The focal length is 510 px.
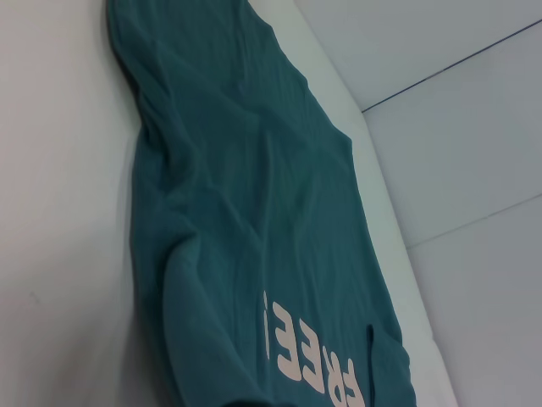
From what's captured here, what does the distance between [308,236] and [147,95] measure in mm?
248

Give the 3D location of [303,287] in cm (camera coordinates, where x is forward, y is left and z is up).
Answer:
(44.3, -3.3, -7.0)

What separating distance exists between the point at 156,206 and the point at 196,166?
1.59 inches

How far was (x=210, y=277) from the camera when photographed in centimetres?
30.2

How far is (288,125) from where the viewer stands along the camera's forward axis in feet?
1.859

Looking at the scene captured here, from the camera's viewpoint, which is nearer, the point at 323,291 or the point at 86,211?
the point at 86,211

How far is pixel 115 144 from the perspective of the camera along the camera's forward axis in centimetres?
28.7

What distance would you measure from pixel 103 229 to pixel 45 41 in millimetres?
104

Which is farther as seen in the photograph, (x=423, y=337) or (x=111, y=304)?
(x=423, y=337)

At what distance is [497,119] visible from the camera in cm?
104.9

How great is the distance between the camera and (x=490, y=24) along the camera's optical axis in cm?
108.2

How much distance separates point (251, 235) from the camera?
1.135ft

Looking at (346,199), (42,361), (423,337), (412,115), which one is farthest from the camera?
(412,115)

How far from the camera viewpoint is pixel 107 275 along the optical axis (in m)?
0.239

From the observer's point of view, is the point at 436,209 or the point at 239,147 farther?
the point at 436,209

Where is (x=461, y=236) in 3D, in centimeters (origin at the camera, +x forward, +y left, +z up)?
(99.1, -37.5, -5.7)

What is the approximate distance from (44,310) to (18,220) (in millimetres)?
37

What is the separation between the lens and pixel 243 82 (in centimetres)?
51.0

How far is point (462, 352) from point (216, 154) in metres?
0.699

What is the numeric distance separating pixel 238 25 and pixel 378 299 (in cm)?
36.2

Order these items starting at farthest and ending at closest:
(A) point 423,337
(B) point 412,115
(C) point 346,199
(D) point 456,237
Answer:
1. (B) point 412,115
2. (D) point 456,237
3. (A) point 423,337
4. (C) point 346,199

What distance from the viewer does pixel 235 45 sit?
1.774 feet

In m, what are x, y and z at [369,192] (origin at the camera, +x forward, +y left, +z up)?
(0.925, -0.187, 0.027)
